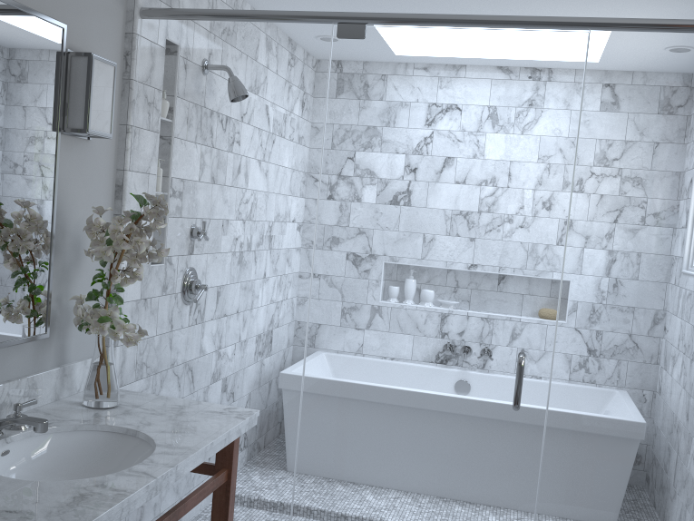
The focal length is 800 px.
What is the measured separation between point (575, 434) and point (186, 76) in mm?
4098

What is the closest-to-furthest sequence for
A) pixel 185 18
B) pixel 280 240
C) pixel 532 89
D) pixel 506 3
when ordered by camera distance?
pixel 185 18 → pixel 506 3 → pixel 280 240 → pixel 532 89

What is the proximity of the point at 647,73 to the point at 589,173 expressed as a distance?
1.20 metres

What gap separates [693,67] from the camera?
7366mm

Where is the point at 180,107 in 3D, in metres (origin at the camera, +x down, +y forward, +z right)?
(-1.23, 6.46, -1.34)

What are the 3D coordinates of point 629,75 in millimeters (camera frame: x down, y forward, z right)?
(-1680, 7489, 2569)

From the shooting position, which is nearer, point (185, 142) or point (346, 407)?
point (346, 407)

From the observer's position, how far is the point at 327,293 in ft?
22.9

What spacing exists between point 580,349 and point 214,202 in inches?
124

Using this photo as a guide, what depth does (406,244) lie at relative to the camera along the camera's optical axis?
22.9 ft

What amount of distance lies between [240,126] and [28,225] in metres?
4.55

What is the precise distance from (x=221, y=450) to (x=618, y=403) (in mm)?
4363

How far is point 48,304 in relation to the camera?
8.20ft

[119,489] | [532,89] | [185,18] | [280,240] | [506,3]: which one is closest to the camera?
[119,489]

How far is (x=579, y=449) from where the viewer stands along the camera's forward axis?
5.59 m

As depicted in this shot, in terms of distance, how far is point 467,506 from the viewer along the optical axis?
5.46 metres

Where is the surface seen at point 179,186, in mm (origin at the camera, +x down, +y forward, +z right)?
(-567, 6146, -1288)

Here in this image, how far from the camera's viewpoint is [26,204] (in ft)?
7.71

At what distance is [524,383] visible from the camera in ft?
20.9

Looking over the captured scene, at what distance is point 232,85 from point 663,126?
3814 millimetres

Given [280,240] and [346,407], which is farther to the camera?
[280,240]

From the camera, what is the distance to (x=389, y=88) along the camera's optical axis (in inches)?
304

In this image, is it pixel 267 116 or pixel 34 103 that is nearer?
pixel 34 103
